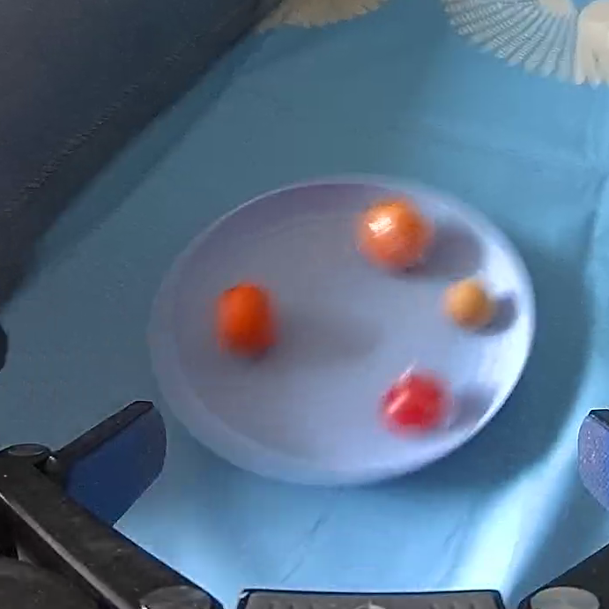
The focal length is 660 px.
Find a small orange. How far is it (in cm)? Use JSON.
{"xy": [243, 308], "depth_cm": 32.0}
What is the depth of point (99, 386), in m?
0.32
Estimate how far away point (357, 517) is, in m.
0.28
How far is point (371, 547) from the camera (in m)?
0.27
